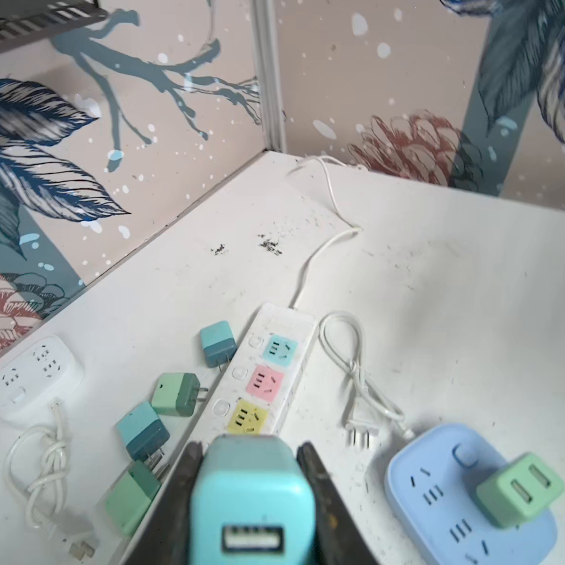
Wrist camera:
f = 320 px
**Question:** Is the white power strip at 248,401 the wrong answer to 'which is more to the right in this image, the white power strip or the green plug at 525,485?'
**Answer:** yes

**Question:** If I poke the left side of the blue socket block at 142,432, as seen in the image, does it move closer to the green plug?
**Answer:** yes

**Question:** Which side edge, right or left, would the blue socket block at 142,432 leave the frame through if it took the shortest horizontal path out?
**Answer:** left

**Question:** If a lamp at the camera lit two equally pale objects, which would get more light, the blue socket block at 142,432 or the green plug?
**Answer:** the green plug

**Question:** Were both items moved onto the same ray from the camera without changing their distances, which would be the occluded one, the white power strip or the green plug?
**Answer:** the white power strip

